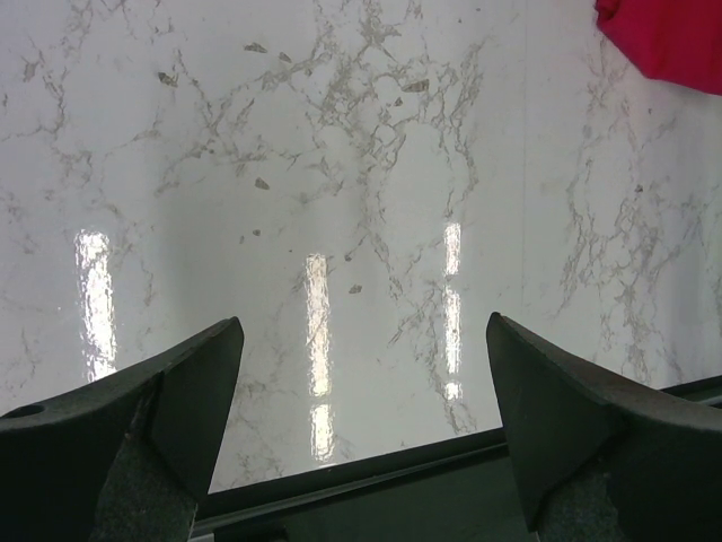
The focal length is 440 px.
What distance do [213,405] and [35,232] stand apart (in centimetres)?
21.3

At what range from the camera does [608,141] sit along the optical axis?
443 millimetres

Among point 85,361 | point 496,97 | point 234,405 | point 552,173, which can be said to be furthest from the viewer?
point 552,173

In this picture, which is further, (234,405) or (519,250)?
(519,250)

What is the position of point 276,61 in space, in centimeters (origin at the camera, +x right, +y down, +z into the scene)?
(-6.3, -14.7, 30.5)

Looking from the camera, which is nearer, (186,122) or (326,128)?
(186,122)

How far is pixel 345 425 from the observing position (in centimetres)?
34.8

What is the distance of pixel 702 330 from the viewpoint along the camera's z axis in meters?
0.534

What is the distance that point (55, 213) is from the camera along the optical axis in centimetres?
26.0

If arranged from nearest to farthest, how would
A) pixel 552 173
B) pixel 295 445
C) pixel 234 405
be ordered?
pixel 234 405 → pixel 295 445 → pixel 552 173

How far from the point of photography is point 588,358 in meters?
0.455

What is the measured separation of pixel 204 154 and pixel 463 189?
0.207 metres

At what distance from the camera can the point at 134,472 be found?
8.1 cm

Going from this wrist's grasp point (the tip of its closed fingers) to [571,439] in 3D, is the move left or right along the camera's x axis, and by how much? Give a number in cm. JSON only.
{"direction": "right", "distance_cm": 4.3}

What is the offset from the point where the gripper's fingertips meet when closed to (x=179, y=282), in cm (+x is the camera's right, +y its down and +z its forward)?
(-12.2, -1.2, 14.2)

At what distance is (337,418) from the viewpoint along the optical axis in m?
0.345

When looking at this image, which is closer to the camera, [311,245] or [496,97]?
[311,245]

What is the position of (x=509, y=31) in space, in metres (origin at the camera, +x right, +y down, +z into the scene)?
(0.124, -0.212, 0.384)

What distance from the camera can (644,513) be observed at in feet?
0.220

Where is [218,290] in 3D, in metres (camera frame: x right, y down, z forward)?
(-0.102, 0.012, 0.301)

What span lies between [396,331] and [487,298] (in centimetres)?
9.4

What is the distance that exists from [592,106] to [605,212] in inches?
4.16

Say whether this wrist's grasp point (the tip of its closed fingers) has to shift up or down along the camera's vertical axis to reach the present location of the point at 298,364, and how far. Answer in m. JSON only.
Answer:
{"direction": "down", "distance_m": 0.049}

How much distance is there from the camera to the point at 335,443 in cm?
34.7

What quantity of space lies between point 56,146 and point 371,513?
34.6cm

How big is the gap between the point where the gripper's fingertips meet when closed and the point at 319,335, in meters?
0.190

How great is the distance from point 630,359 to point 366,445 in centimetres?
32.0
